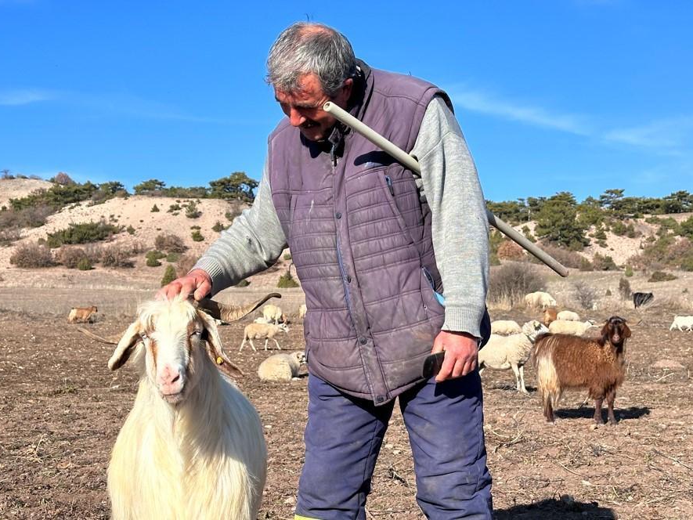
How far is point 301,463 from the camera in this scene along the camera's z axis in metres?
7.10

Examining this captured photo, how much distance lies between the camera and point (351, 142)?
3.20 m

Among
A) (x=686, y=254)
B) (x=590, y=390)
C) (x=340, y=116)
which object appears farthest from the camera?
(x=686, y=254)

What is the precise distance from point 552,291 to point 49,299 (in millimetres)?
20206

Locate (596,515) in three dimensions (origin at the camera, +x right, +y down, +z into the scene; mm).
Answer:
(1629, 1668, 5658)

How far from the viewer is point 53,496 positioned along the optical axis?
19.7ft

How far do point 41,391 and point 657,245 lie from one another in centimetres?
5049

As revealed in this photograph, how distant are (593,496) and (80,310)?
20956 mm

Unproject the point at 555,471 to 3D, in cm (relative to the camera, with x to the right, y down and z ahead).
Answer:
(167, 168, 692)

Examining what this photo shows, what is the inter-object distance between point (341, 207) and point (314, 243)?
0.63 feet

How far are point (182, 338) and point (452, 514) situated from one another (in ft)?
4.02

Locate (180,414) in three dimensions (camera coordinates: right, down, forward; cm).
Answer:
(-68, 64, 354)

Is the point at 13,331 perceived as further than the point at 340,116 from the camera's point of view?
Yes

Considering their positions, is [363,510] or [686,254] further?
[686,254]

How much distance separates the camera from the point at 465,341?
9.56 ft

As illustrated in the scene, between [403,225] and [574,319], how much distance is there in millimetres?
19688

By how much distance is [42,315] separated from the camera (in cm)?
2655

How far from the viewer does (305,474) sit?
131 inches

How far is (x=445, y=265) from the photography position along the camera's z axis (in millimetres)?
2997

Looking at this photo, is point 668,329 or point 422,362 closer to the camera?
point 422,362

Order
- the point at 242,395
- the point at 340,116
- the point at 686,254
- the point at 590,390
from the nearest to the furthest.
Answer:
the point at 340,116 < the point at 242,395 < the point at 590,390 < the point at 686,254

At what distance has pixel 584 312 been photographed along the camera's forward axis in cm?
2598

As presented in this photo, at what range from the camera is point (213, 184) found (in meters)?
77.0
